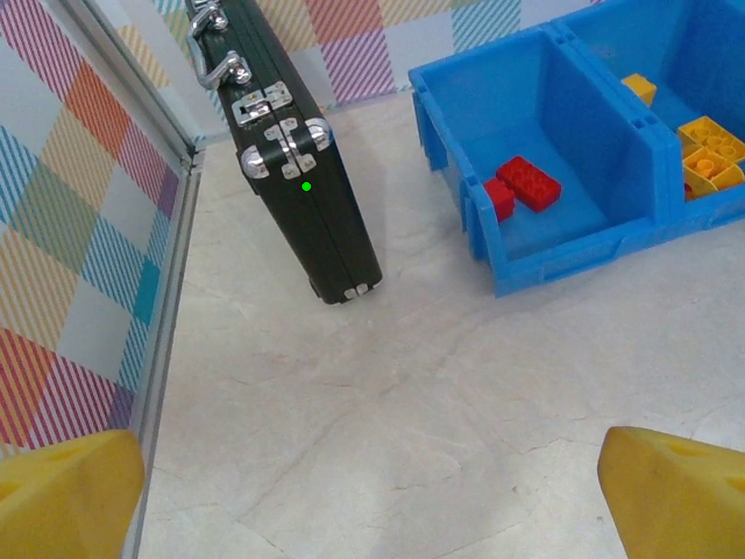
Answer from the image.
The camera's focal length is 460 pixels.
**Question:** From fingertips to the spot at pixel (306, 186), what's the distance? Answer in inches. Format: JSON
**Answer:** {"result_in": 10.0}

